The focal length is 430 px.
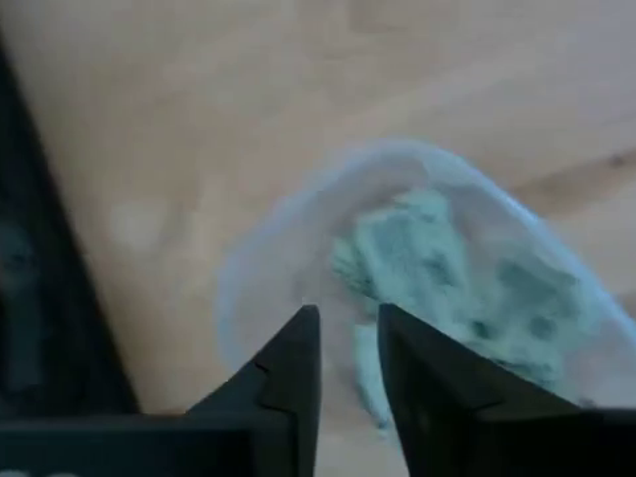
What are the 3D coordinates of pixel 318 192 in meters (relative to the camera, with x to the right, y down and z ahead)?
(0.000, -0.018, 0.167)

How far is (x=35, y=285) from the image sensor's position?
0.178m

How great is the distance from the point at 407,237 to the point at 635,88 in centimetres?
8.6

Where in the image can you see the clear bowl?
[274,252]

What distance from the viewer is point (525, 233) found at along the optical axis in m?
0.150

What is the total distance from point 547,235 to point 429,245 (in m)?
0.042

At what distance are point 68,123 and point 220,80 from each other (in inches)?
3.01

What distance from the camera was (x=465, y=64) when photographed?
0.150m

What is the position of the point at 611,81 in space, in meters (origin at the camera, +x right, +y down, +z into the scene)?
(0.095, -0.051, 0.141)

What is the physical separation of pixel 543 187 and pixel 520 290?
3.7cm

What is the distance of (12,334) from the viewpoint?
0.595ft

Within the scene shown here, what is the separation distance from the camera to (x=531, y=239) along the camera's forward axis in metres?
0.150

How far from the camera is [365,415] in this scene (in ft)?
0.575

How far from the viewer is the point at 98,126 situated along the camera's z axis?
0.185m

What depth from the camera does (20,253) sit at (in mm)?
179

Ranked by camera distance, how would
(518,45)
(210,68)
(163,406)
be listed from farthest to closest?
(163,406), (210,68), (518,45)

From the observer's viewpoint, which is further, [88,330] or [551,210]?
[88,330]

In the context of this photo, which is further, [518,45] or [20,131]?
[20,131]
